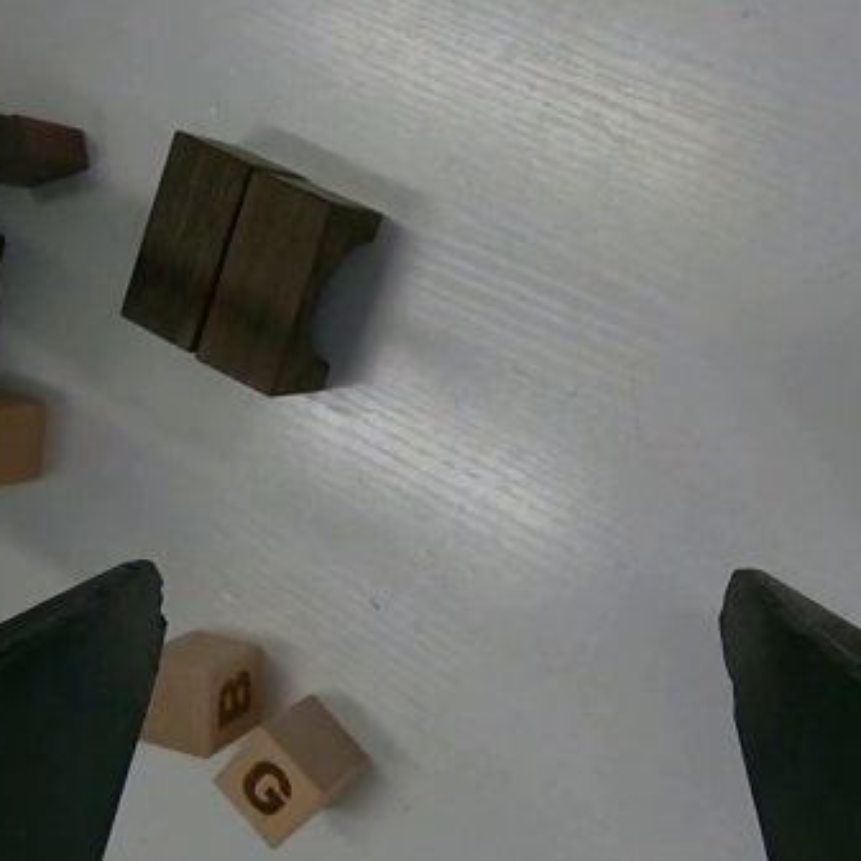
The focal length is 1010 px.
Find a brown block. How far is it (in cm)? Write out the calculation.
Location: (297, 760)
Opposite edges: (241, 810), (338, 726)
Size in the image = √((338 − 241)² + (810 − 726)²) = 128 px
True size ≈ 3.9 cm
Distance = focal length × true size / size in the image = 1010 × 3.9 / 128 = 30.8 cm
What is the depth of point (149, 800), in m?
0.37
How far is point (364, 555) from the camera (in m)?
0.32
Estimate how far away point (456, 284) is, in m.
0.30
